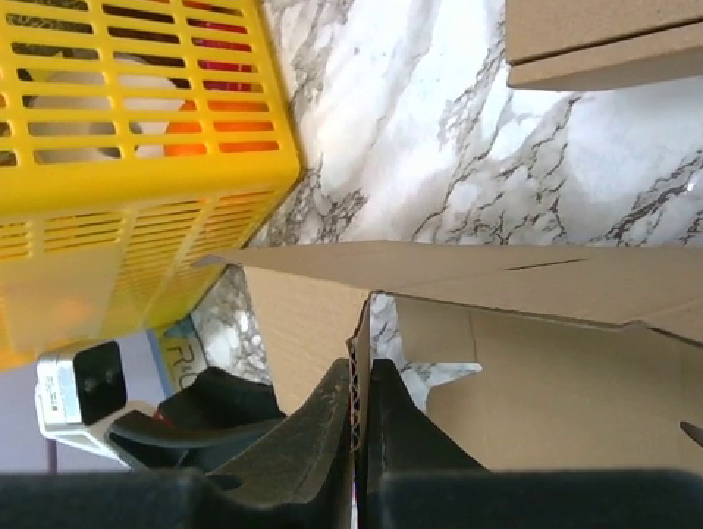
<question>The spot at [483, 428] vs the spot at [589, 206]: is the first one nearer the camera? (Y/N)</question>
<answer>N.</answer>
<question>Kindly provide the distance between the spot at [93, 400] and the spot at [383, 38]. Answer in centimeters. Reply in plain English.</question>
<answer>Going straight from the spot at [93, 400] to the spot at [383, 38] covers 25.1 centimetres.</answer>
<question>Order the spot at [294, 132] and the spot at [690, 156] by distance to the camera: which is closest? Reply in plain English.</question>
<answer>The nearer to the camera, of the spot at [294, 132] and the spot at [690, 156], is the spot at [690, 156].</answer>
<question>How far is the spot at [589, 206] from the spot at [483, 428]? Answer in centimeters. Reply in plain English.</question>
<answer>The distance of the spot at [589, 206] from the spot at [483, 428] is about 12.3 centimetres.</answer>
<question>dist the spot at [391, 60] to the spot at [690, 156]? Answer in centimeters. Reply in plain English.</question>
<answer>The actual distance between the spot at [391, 60] and the spot at [690, 156] is close to 16.9 centimetres.</answer>
